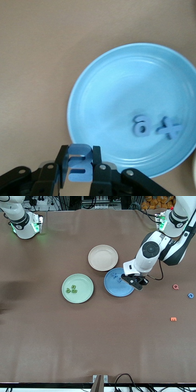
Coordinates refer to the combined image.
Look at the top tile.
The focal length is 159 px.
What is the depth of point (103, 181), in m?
0.097
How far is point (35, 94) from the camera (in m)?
0.237
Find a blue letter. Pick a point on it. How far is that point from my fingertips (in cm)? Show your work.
Where the fingertips would meet: at (80, 159), depth: about 16.4 cm
Blue letter: at (80, 162), depth: about 14.8 cm
Ahead = object depth - fingertip depth = 14.8 - 16.4 = -1.6 cm
Right of the fingertips: about 0.1 cm
Down from the fingertips: about -0.3 cm
Straight-line distance = sqrt(ahead^2 + right^2 + down^2) = sqrt((-1.6)^2 + 0.1^2 + (-0.3)^2) = 1.6 cm
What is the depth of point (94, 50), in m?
0.228
